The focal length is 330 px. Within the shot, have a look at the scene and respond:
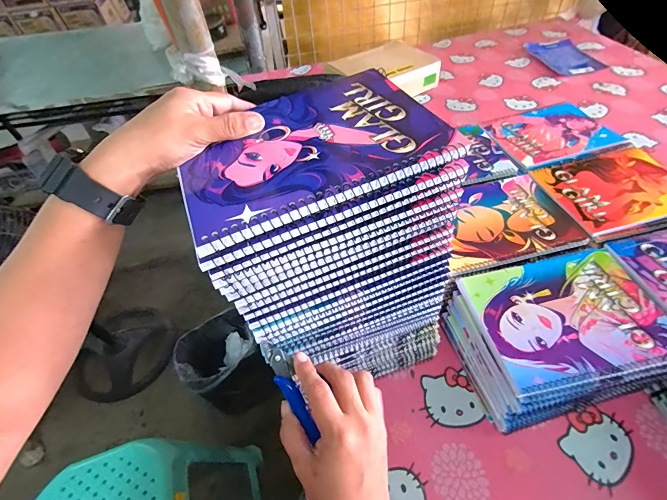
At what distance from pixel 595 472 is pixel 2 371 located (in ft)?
1.921

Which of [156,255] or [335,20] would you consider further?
[156,255]

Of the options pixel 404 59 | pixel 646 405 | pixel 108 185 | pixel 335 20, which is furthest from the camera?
pixel 335 20

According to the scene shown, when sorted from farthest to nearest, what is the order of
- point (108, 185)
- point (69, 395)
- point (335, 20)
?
point (69, 395)
point (335, 20)
point (108, 185)

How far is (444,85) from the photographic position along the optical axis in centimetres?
99.4

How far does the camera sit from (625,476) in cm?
38.5

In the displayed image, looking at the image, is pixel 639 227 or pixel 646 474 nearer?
pixel 646 474

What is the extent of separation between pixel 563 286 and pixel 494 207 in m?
0.151

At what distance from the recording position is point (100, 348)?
134.6 centimetres

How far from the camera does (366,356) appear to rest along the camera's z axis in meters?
0.415

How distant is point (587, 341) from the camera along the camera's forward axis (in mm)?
372

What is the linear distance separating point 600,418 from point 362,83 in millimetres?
496

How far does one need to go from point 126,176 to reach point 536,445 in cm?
52.3

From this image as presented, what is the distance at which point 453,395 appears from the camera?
0.455m

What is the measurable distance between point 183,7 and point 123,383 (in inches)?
52.56

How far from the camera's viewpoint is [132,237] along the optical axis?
1.883m

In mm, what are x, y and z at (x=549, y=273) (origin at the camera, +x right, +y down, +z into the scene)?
(276, 30, 427)

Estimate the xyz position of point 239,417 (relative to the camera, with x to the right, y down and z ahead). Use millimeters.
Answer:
(-340, 608, 1213)

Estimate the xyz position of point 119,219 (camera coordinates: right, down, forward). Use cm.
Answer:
(-16.0, -2.3, 25.0)

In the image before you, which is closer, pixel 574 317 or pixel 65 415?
pixel 574 317

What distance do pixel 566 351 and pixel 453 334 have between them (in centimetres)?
13.6

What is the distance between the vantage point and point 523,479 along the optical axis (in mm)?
393

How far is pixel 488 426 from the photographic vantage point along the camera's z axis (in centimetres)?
42.8
